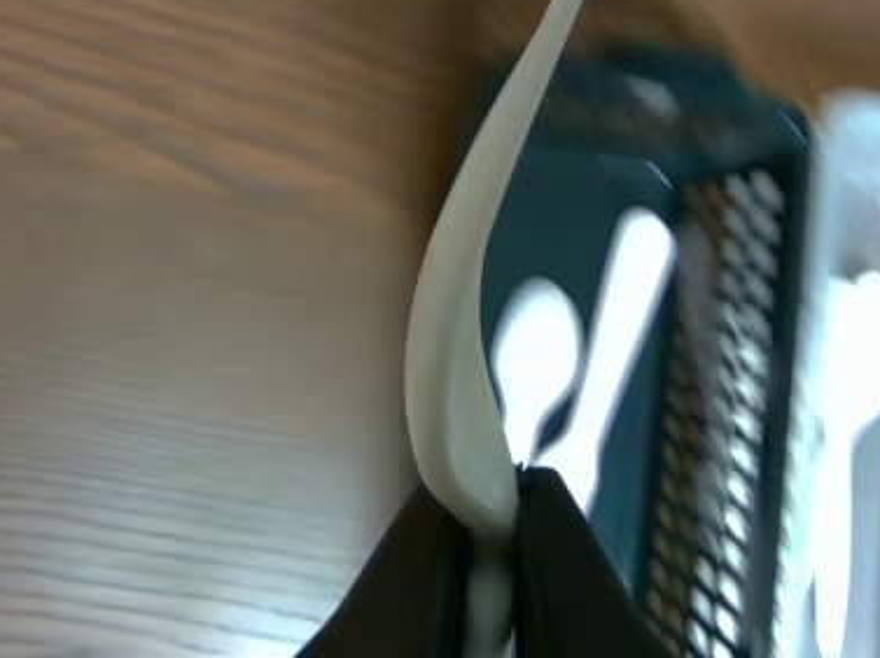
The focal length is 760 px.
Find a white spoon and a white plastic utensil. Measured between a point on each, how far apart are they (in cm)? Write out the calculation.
White spoon: at (860, 334), depth ~ 35.0 cm
White plastic utensil: at (538, 334), depth ~ 32.4 cm
Offset in the image plane ~ 15.2 cm
Depth offset = 35.0 - 32.4 = 2.6 cm
Distance = sqrt(offset in the image plane**2 + depth offset**2) = sqrt(15.2**2 + 2.6**2) = 15.4 cm
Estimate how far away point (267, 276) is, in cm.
30.4
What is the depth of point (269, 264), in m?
0.30
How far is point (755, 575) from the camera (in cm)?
27.1
